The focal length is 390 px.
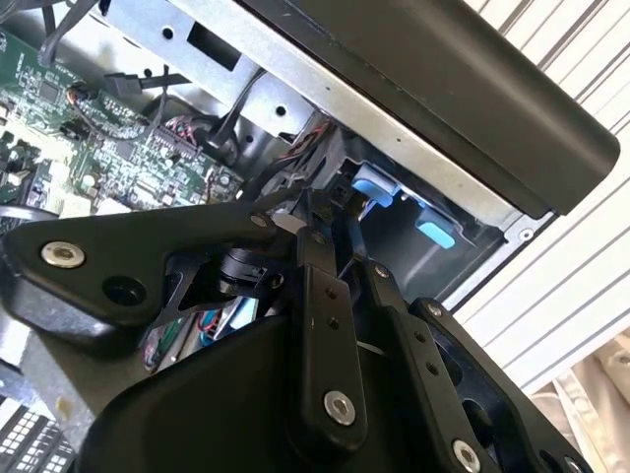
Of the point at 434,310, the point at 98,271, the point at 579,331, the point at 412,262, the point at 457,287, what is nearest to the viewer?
the point at 98,271

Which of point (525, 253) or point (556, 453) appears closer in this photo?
point (556, 453)

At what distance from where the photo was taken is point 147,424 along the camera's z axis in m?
0.055

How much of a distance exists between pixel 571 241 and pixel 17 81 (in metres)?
0.444

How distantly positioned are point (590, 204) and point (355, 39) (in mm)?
298

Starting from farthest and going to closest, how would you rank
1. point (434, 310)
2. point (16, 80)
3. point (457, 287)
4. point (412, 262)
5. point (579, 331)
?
point (579, 331)
point (16, 80)
point (412, 262)
point (457, 287)
point (434, 310)

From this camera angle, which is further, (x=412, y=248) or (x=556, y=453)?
(x=412, y=248)

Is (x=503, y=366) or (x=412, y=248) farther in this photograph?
(x=503, y=366)

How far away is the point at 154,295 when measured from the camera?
0.230ft

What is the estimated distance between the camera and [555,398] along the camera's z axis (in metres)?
0.576

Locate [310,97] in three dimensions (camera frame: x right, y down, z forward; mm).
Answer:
(-1, -43, 121)

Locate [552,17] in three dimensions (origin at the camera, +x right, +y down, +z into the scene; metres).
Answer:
(0.159, -0.145, 0.257)

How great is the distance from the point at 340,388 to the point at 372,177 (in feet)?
0.311

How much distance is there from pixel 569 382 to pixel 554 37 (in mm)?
519

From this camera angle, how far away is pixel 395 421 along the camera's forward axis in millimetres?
74

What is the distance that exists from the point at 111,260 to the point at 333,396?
1.85 inches

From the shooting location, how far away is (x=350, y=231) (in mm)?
140

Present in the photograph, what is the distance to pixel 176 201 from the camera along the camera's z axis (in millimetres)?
302

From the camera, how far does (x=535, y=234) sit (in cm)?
14.2

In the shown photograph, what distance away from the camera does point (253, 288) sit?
0.107 metres

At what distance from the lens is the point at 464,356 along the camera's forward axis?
101 mm

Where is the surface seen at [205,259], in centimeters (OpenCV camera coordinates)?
(-2.7, 0.6, 9.5)

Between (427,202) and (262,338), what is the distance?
97 millimetres
